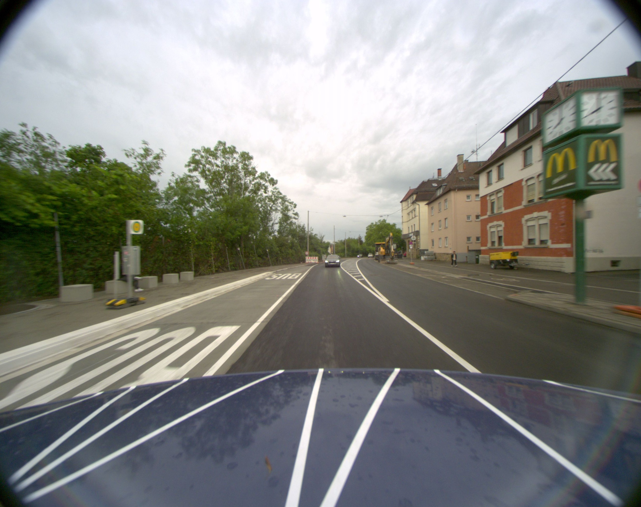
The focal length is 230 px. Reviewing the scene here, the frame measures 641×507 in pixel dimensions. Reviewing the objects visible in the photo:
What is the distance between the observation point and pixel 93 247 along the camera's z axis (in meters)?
9.46

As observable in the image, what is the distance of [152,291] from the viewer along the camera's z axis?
10.0 m

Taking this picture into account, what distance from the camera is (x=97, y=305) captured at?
7263mm

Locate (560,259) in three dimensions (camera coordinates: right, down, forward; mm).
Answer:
(15418, 245, 14521)

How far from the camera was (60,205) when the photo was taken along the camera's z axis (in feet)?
27.7

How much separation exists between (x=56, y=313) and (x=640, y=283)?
21.6m

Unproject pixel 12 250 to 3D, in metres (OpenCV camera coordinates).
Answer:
(-9.87, -0.18, 7.18)

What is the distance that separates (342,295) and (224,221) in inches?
547

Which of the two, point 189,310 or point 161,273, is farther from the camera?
point 161,273

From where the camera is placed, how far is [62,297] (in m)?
8.27

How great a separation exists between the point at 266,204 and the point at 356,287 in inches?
1000

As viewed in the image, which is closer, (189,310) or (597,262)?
(189,310)

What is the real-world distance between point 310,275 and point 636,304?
49.7 ft

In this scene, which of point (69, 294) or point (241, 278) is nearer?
point (69, 294)

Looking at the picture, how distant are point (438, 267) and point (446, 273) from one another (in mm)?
5989

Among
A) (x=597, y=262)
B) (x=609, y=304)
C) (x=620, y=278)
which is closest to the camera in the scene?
(x=609, y=304)

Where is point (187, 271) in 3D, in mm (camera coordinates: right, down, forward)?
(-9156, 1068, 15297)

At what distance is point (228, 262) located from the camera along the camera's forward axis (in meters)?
20.6

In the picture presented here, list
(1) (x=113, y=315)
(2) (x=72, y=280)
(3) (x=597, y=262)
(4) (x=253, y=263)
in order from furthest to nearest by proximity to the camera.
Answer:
(4) (x=253, y=263)
(3) (x=597, y=262)
(2) (x=72, y=280)
(1) (x=113, y=315)

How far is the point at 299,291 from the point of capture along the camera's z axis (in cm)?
1019

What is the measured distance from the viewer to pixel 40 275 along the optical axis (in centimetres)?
774

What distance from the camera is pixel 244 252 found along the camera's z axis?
2459 centimetres

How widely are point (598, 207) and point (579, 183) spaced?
13817mm
